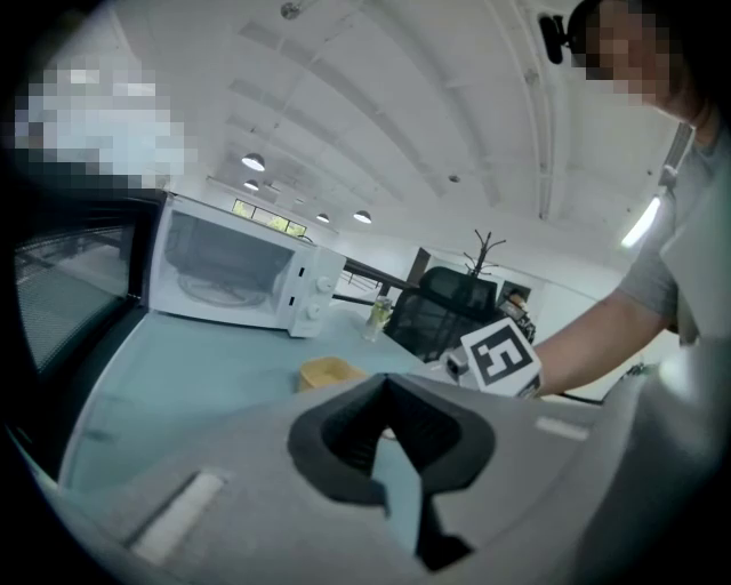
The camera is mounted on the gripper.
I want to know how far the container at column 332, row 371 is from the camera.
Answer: Roughly 12.7 inches.
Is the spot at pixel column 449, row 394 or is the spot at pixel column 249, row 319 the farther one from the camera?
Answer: The spot at pixel column 249, row 319.
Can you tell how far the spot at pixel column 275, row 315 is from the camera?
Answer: Roughly 15.7 inches.
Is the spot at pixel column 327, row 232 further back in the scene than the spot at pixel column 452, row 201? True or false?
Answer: True.
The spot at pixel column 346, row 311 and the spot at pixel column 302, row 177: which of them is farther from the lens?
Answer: The spot at pixel column 302, row 177.
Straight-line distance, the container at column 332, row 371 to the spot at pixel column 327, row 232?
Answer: Roughly 269.6 inches.
